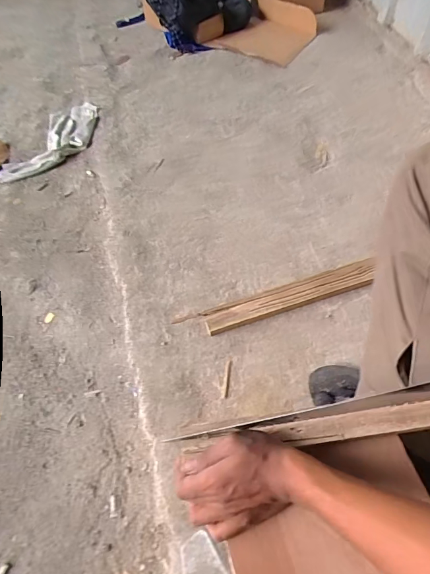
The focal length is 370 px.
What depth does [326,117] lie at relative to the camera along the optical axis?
1108 millimetres

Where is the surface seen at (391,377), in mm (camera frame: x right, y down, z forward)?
(250, 128, 525)

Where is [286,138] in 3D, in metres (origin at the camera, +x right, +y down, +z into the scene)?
(0.201, -0.415, 1.039)

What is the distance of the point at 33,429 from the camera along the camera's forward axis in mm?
692

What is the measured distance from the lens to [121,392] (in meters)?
0.715

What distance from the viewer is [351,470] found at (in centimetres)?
42.3

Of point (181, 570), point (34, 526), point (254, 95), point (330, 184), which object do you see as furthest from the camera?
point (254, 95)

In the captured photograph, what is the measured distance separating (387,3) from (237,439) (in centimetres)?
168.2

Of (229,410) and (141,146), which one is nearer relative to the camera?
(229,410)

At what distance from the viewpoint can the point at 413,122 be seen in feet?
3.552

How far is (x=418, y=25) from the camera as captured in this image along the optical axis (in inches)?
48.10

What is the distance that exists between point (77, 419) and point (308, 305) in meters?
0.497

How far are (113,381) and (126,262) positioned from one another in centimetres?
26.7

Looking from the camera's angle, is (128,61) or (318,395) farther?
(128,61)

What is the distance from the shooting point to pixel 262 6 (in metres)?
1.301

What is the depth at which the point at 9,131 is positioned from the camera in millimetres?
1098

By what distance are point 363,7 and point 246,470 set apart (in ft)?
5.618

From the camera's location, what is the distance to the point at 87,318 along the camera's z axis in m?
0.796

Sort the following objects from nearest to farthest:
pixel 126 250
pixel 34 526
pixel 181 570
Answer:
pixel 181 570 < pixel 34 526 < pixel 126 250

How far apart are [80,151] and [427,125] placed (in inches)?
39.38

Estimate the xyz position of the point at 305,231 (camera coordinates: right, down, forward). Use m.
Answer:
(0.213, -0.130, 0.875)

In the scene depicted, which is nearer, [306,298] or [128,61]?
[306,298]

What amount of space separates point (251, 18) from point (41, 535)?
61.87 inches
